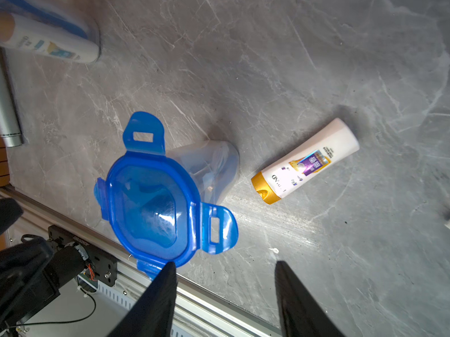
Input: I need to center on the blue lid @ <155, 211>. Shift left or right?
Output: left
Input: hmm, the white bottle @ <334, 143>... left of my hand or right?
Output: right
Input: Determine the vertical component, in the gripper camera image, of the white bottle @ <334, 143>'s offset from the gripper's pointing line.
Output: up by 17 millimetres
Input: From fingertips to the gold cap @ <260, 185>, what's the distance?
Output: approximately 150 millimetres
